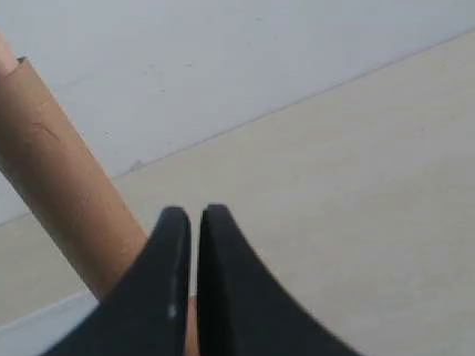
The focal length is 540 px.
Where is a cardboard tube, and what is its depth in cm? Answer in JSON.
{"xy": [51, 172], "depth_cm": 31.1}
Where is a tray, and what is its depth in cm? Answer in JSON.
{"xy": [13, 344], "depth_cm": 54.3}
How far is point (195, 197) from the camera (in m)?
0.620
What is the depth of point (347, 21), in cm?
65.7
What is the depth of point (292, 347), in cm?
6.8
